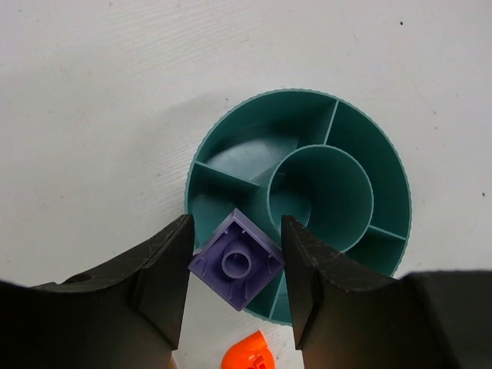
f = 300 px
Q: Teleop here, how wide is the purple brick near <240, 259> so I can set the jaws, in centimetres? Use a full sentence.
A: A gripper closing on the purple brick near <240, 259> needs an opening of about 3.3 cm.
Q: How far is the teal divided bowl near <296, 153> from the purple brick near <240, 259>, in centimetres? Use a full sentence.
A: The real-world distance between the teal divided bowl near <296, 153> and the purple brick near <240, 259> is approximately 6.7 cm.
Q: If I'm looking through this camera, how far away is the purple brick near <240, 259>, in centimetres? Use a full sentence.
A: The camera is separated from the purple brick near <240, 259> by 13.7 cm.
